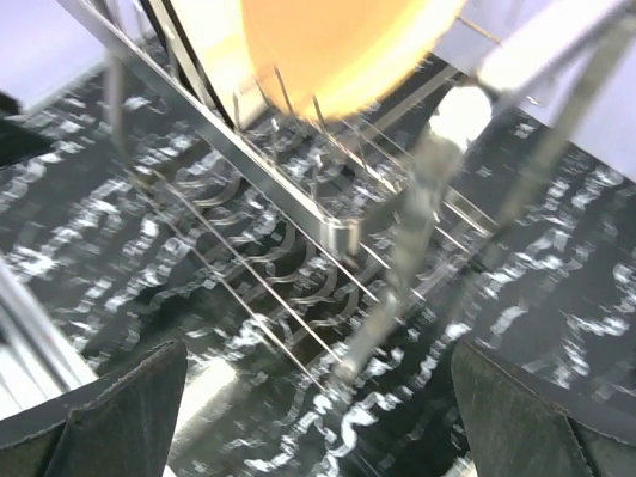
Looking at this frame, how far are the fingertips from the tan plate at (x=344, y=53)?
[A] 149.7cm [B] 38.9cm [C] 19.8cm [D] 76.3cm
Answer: C
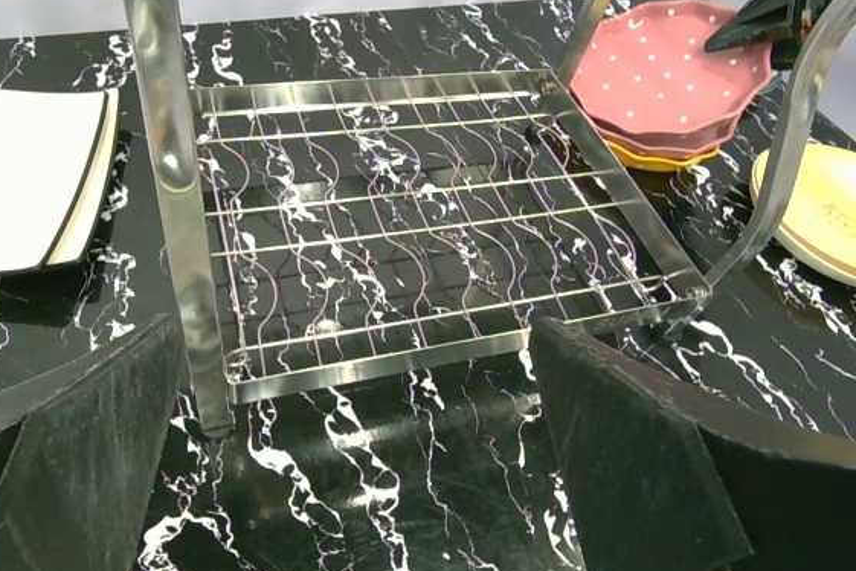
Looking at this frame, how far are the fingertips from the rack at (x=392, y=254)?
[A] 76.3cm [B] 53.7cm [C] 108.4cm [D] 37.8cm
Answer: D
